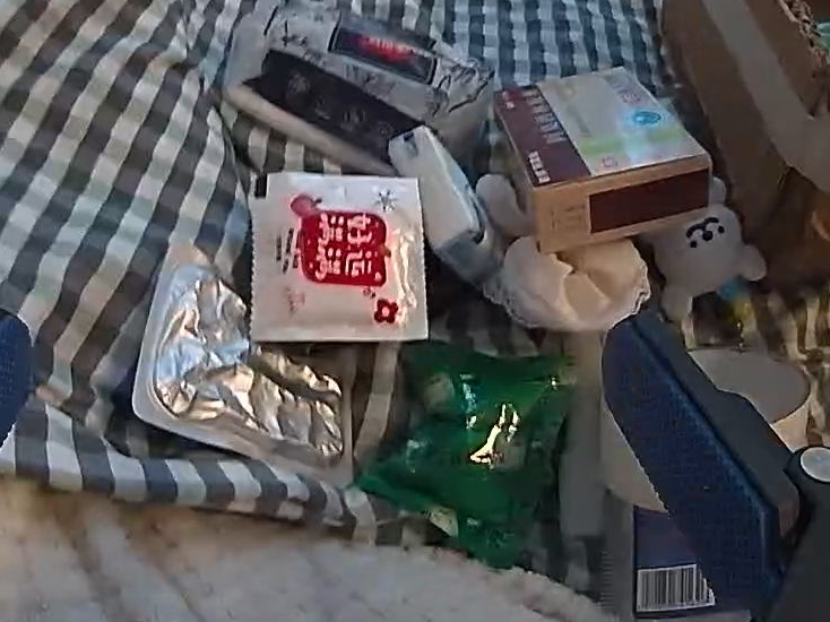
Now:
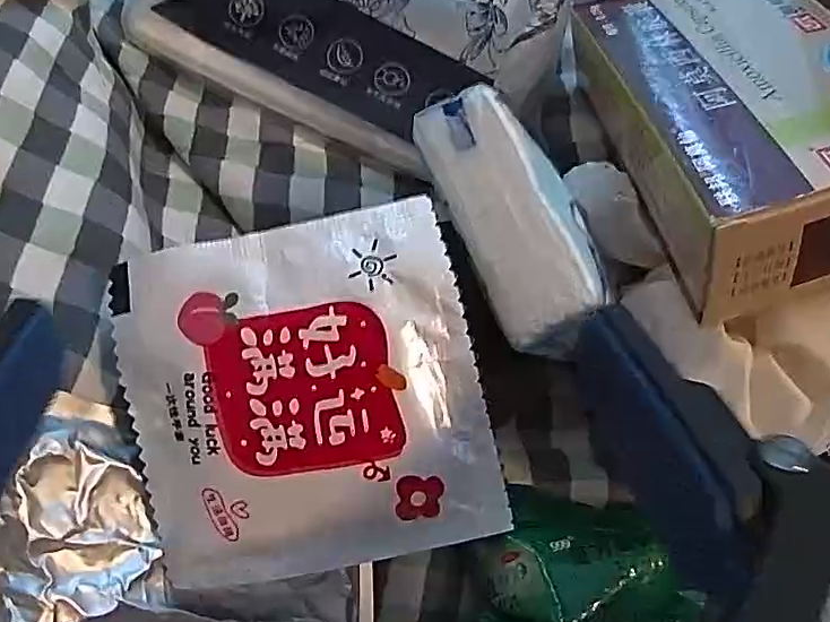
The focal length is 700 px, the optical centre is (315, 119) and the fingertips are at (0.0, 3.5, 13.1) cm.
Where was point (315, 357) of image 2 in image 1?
[352, 233]
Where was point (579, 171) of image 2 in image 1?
[483, 178]
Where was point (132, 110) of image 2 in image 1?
[230, 141]
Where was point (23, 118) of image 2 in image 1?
[183, 131]
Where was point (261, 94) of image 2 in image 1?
[305, 136]
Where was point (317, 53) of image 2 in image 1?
[339, 114]
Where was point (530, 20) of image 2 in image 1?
[460, 98]
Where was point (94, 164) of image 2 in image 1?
[219, 160]
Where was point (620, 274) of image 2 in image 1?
[506, 235]
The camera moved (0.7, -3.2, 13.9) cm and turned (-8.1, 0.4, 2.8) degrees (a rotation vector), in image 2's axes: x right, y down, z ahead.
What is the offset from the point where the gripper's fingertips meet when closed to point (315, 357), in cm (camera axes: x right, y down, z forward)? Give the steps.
Match in image 1: (352, 233)
Lens distortion: small
Corrected for the turn = (352, 233) rotated by (8.1, -0.4, -2.8) degrees = (350, 131)
Disparity in y = 131 - 357 = -226 px
Pixels from centre = 131 - 119 = 12 px
Depth = (focal length × move down - pixels from centre × move ahead) / disparity = (700 × (-3.2) - 12 × 13.9) / (-226) = (-2240 - 166.8) / (-226) = -2406.8 / (-226) = 10.6 cm
Right of the camera ≈ 0.0 cm
Down from the camera ≈ 3.8 cm
Offset = (right, down, depth) - fingertips = (0.0, 3.8, 10.6) - (0.0, 3.5, 13.1) = (0.0, 0.3, -2.5) cm
Is that point where the fingertips would close? yes
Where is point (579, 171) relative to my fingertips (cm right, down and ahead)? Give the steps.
Match in image 1: (483, 178)
Lens distortion: too large to triangulate
Depth by eye ≈ 15.7 cm
Right of the camera ≈ 6.2 cm
Down from the camera ≈ 1.2 cm
Offset = (right, down, depth) - fingertips = (6.2, 1.2, 15.7) - (0.0, 3.5, 13.1) = (6.2, -2.3, 2.6) cm
Is that point where the fingertips would close? no
